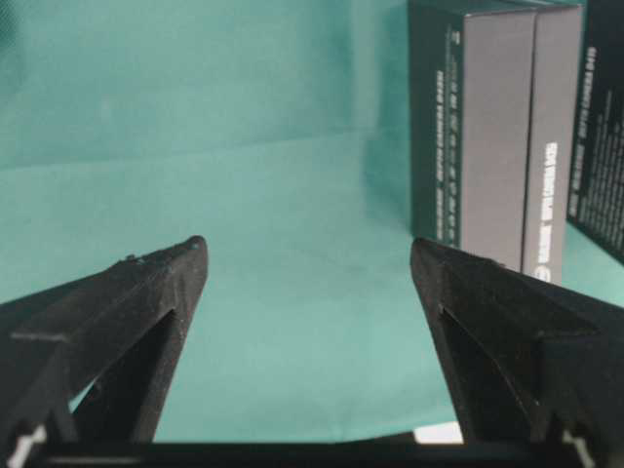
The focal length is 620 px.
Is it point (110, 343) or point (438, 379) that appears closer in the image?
point (110, 343)

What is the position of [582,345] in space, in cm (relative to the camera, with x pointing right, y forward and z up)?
(4.1, 9.1, -1.7)

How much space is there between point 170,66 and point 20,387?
267 millimetres

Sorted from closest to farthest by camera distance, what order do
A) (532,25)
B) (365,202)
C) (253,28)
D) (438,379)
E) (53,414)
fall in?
(53,414) → (532,25) → (253,28) → (365,202) → (438,379)

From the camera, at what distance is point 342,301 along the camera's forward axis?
1.330 ft

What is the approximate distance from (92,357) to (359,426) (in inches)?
14.88

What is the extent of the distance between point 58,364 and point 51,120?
27.3cm

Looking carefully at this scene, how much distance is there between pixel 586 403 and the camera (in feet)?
0.284

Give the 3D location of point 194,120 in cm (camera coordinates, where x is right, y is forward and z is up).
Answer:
(-6.0, 34.4, 6.0)

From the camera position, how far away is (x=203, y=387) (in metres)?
0.415

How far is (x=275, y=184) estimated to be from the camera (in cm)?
36.6

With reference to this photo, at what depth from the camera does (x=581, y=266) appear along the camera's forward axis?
0.424m

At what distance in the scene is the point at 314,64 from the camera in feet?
1.119

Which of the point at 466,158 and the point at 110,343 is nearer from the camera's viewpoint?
the point at 110,343

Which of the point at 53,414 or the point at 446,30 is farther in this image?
the point at 446,30

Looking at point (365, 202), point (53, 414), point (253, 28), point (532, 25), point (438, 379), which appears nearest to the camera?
point (53, 414)

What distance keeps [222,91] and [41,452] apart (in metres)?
0.275

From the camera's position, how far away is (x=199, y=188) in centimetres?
36.0

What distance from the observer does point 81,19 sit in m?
0.314

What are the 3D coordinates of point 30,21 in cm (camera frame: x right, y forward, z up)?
(-13.7, 31.1, 10.4)

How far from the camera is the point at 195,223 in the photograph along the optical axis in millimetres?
368

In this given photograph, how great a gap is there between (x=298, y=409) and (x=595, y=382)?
1.193 ft

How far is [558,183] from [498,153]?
0.117ft
